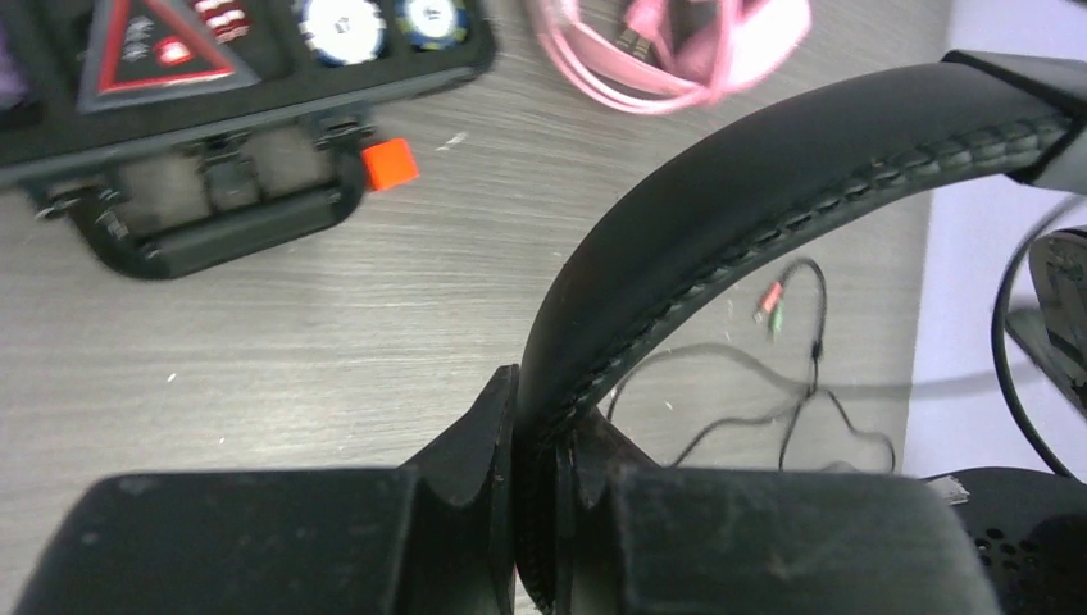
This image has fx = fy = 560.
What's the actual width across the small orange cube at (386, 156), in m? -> About 0.029 m
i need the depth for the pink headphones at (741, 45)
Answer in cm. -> About 39.4 cm
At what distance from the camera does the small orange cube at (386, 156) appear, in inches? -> About 13.0 in
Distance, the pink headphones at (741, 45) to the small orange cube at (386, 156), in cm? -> About 26.3 cm
